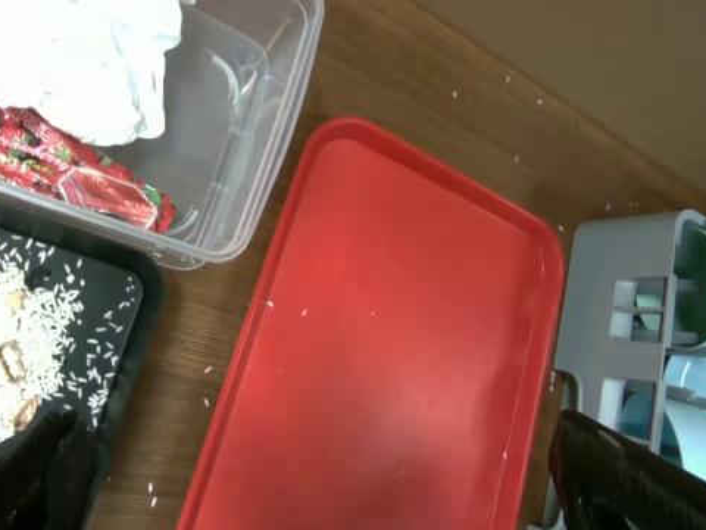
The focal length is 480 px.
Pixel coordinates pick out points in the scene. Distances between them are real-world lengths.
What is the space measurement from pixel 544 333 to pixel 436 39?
305mm

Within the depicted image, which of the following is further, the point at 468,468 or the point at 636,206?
the point at 636,206

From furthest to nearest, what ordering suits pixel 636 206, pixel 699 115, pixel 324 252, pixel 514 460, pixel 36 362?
pixel 636 206 → pixel 699 115 → pixel 514 460 → pixel 324 252 → pixel 36 362

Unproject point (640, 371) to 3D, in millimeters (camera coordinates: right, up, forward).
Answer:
(250, -93, 429)

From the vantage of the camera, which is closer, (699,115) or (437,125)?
(437,125)

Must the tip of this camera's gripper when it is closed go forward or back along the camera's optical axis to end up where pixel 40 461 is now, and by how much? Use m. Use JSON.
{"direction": "back", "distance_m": 0.020}

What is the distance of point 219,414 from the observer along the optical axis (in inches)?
13.21

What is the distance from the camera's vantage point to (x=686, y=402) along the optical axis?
45.5 cm

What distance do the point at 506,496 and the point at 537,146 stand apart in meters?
0.349

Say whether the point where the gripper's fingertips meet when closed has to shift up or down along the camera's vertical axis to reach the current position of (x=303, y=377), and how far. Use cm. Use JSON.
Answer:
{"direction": "down", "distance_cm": 5.3}

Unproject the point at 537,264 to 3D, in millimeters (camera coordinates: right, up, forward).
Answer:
(186, 1, 496)

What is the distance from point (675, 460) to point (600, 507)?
1.276 feet

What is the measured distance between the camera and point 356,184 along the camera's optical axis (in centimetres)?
40.4

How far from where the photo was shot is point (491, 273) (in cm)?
46.6

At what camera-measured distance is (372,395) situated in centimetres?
39.5

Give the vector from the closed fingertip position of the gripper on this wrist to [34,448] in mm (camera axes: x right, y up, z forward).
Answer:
(-45, 4, -21)

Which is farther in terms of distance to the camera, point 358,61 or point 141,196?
point 358,61

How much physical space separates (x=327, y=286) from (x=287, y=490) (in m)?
0.158

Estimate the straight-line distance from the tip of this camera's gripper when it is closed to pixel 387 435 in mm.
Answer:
323

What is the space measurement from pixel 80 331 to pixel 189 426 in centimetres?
9.8

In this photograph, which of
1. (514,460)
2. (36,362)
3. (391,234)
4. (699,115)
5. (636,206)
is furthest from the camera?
(636,206)

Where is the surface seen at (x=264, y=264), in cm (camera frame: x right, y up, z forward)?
(-6.8, 0.1, 36.2)

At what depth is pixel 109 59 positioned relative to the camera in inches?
11.15

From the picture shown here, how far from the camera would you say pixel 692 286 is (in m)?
0.456

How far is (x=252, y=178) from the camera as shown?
0.283 metres

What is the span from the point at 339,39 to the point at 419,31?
0.090 metres

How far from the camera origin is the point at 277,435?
35.5 centimetres
